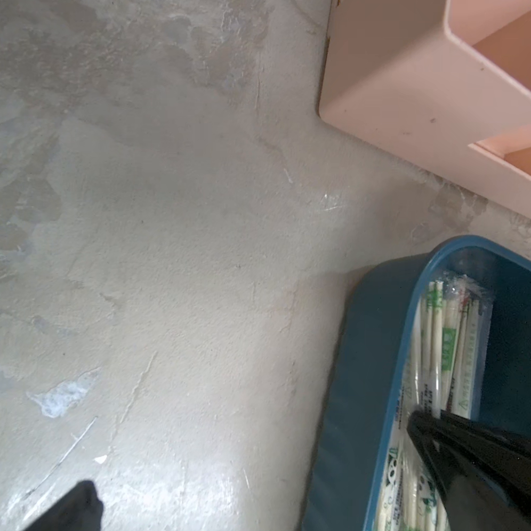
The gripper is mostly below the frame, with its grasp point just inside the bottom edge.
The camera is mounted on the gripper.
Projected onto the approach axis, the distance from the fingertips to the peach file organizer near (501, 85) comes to 11.5 cm.
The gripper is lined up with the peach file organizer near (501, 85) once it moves 9.6 cm to the right and 9.5 cm up.
